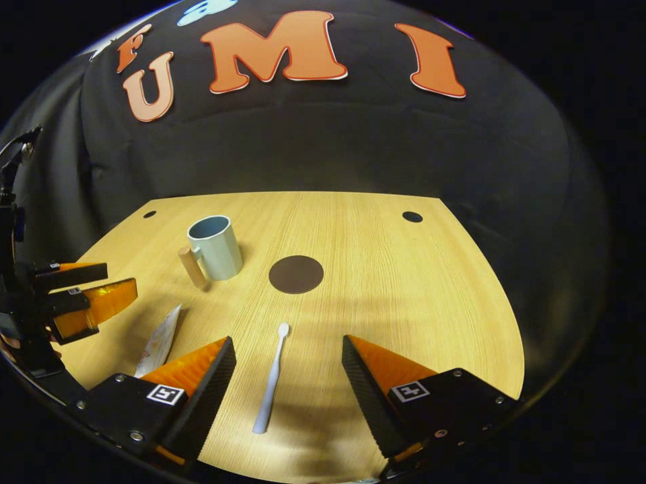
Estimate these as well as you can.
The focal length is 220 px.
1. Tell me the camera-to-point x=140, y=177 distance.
55.1 centimeters
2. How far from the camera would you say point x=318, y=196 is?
59.1 centimeters
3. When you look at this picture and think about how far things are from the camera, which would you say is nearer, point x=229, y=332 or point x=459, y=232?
Point x=229, y=332
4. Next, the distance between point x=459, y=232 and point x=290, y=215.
40.5 centimeters
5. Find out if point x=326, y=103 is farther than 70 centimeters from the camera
No
